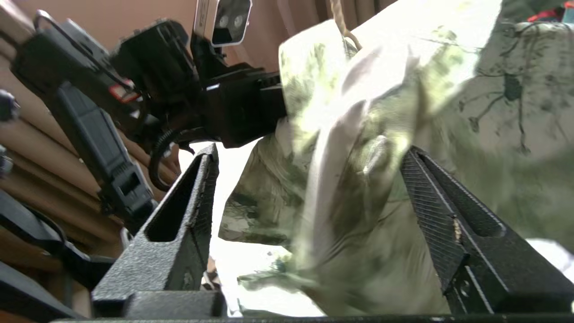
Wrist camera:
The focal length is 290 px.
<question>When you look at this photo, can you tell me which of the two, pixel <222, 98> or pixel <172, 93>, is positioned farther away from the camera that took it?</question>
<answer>pixel <172, 93></answer>
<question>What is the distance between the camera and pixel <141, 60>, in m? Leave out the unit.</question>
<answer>0.267</answer>
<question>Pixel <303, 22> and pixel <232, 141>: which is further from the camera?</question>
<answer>pixel <303, 22></answer>
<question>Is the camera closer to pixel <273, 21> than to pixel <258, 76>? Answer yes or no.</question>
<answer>No.</answer>
